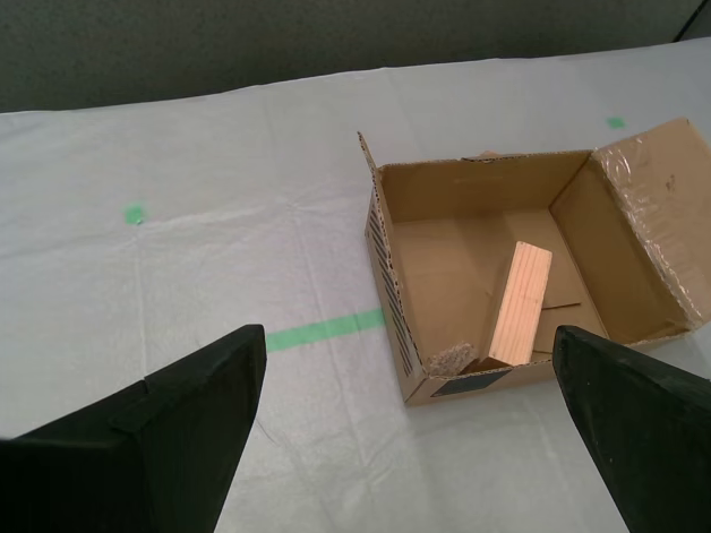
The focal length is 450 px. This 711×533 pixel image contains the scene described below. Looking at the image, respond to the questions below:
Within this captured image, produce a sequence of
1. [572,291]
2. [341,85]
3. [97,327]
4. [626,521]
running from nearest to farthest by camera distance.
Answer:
[626,521] → [97,327] → [572,291] → [341,85]

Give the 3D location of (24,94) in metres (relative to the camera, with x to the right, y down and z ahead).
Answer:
(-0.529, -0.275, 0.724)

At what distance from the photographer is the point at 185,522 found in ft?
0.23

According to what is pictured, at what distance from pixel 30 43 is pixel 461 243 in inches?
26.97

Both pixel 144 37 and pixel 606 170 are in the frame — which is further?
pixel 144 37

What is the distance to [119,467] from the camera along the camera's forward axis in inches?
2.17

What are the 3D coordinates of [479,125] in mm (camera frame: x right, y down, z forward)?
(170, -195, 608)

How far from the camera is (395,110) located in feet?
2.00

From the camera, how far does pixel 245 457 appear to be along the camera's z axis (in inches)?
15.12

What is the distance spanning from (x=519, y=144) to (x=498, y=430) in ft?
1.25

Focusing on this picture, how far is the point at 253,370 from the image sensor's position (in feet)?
0.32

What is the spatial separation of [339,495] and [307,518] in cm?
3.1

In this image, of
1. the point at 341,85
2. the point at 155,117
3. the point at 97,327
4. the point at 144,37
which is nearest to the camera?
the point at 97,327

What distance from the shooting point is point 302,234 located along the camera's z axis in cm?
49.8

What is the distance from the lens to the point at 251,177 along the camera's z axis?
20.94 inches

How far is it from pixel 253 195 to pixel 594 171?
0.37 meters

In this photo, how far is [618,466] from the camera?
0.08m

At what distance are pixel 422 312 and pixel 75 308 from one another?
0.34m

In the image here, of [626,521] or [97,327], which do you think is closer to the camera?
[626,521]

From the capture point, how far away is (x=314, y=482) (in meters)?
0.38

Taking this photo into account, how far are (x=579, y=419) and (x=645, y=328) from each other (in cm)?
38.8

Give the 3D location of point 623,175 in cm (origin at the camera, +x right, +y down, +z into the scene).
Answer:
(25.6, -8.7, 41.8)

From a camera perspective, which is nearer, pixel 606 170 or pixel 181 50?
pixel 606 170
